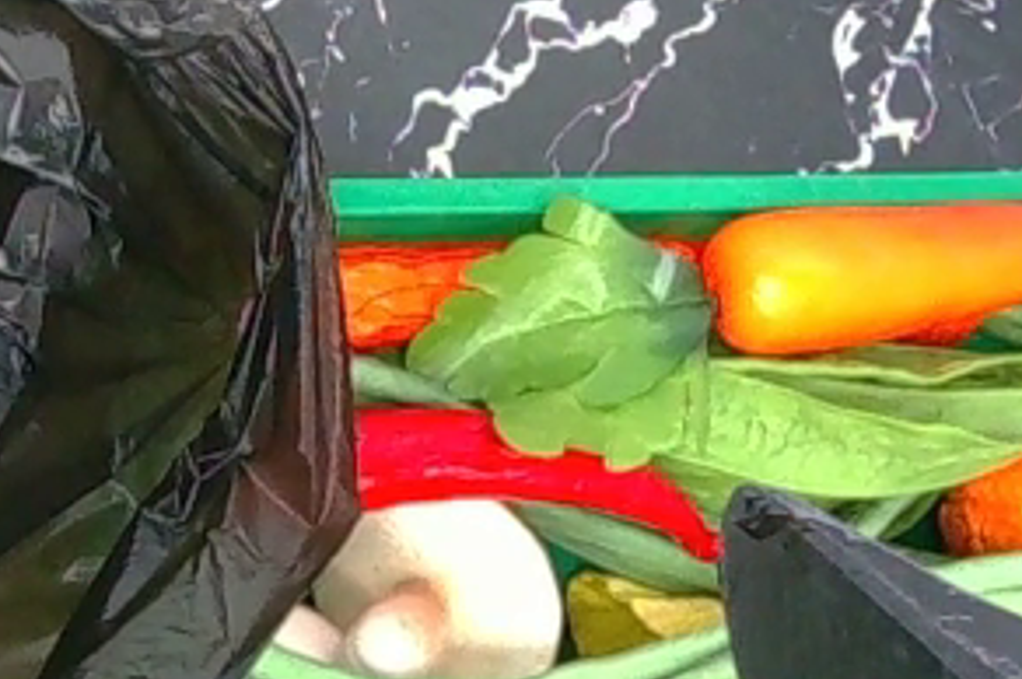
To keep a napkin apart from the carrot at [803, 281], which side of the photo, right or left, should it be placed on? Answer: left
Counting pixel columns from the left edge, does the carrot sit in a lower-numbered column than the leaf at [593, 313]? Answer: no
